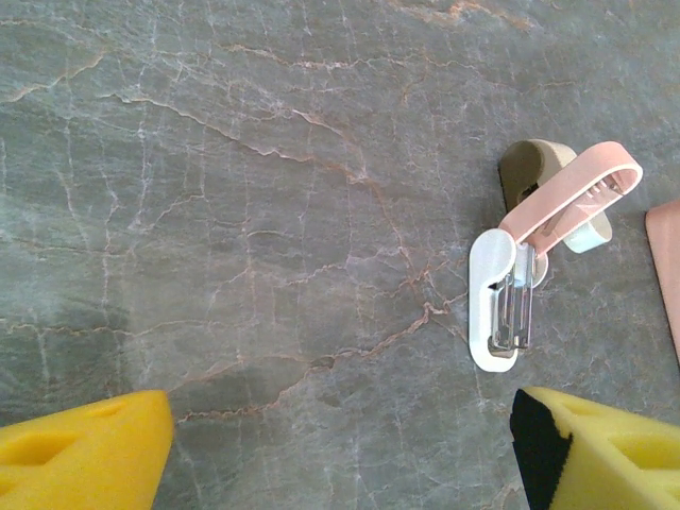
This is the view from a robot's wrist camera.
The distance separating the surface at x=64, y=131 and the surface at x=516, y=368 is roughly 22 centimetres.
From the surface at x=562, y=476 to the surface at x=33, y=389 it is 13 centimetres.
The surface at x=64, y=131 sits 13 centimetres from the camera.
